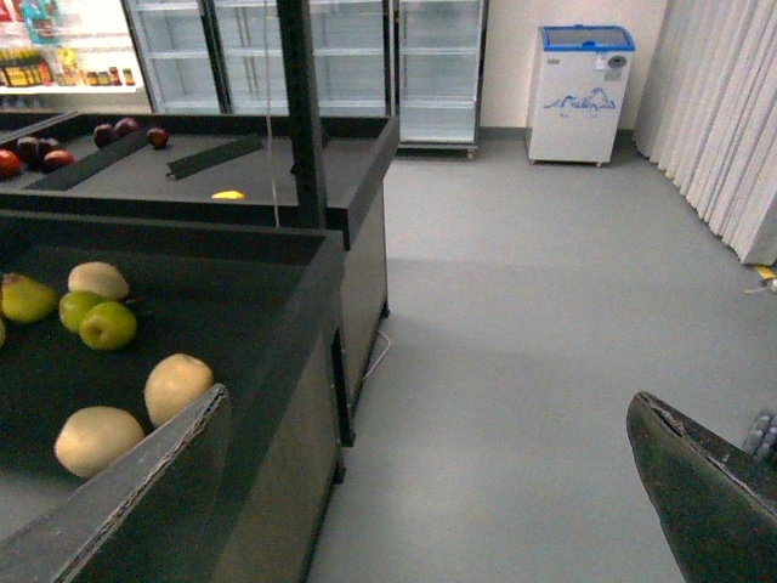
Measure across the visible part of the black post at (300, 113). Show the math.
Actual span: about 5.2 cm
Edge pixels: (289, 115), (318, 112)
Span in pixels = sqrt((318 - 289)^2 + (115 - 112)^2) = 29 px
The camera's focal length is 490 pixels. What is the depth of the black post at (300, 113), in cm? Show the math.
Distance = focal length * actual span / span in pixels = 490 * 5.2 / 29 = 87.9 cm
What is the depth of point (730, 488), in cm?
7.3
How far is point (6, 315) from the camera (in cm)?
79.5
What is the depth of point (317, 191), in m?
0.917
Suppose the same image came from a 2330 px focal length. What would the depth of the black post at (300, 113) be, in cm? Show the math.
Distance = focal length * actual span / span in pixels = 2330 * 5.2 / 29 = 417.8 cm
